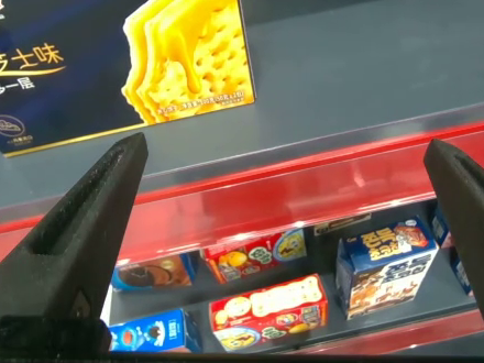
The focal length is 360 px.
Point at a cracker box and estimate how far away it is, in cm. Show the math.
Location: (265, 314)
Edge pixels: (212, 329), (325, 298)
Size in the image = √((325 − 212)² + (329 − 298)²) = 117 px
True size ≈ 14.5 cm
Depth = focal length × true size / size in the image = 360 × 14.5 / 117 = 44.6 cm
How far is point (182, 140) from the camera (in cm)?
20.9
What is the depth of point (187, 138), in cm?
21.0
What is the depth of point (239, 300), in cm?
45.5
